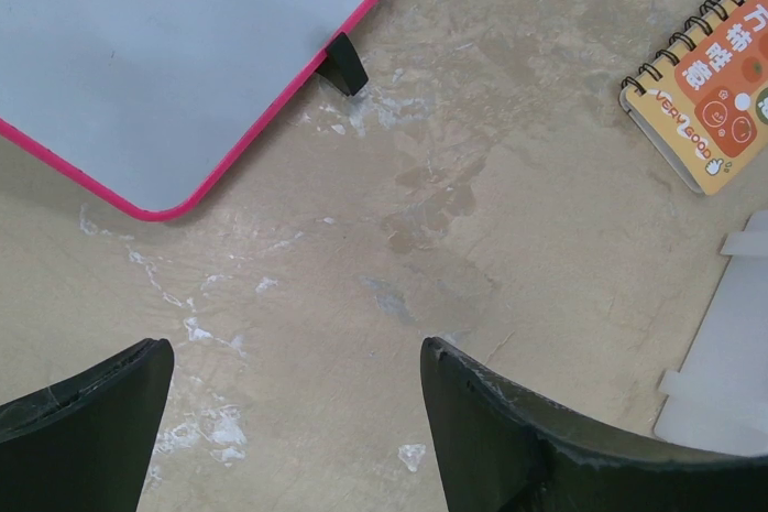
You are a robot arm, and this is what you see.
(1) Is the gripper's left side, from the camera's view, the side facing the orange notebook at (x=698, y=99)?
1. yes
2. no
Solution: 2. no
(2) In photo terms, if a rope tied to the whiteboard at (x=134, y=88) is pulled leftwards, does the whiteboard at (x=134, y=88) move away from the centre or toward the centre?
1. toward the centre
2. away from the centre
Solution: 2. away from the centre
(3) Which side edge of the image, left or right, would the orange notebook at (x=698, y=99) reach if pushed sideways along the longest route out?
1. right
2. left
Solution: 2. left
